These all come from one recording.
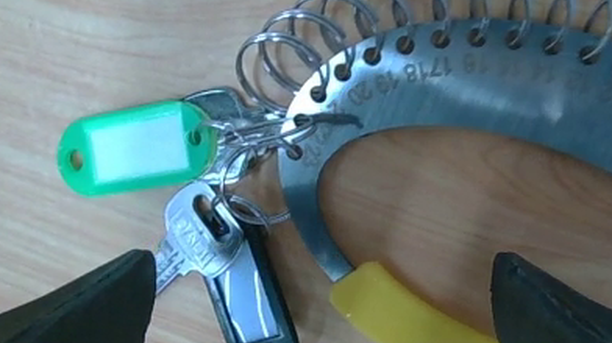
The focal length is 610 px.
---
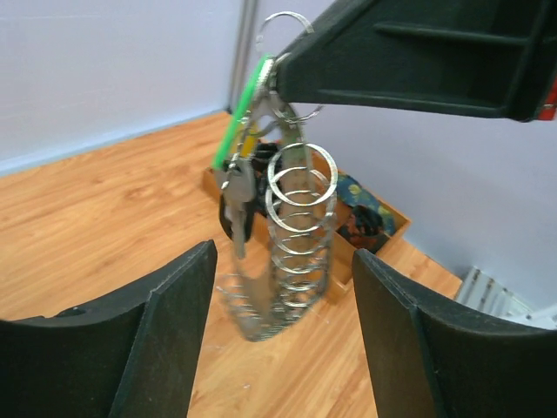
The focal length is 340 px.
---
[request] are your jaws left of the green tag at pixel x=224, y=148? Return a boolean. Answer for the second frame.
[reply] False
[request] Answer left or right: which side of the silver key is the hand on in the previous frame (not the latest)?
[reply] Right
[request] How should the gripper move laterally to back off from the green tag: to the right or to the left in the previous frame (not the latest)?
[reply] Right
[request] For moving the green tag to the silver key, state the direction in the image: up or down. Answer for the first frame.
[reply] Down
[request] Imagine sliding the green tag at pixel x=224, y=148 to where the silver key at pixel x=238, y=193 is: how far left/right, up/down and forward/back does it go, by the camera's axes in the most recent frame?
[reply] Right by 4mm, down by 15mm, forward by 6mm
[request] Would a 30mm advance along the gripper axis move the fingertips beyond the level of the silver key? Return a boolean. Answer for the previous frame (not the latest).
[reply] True
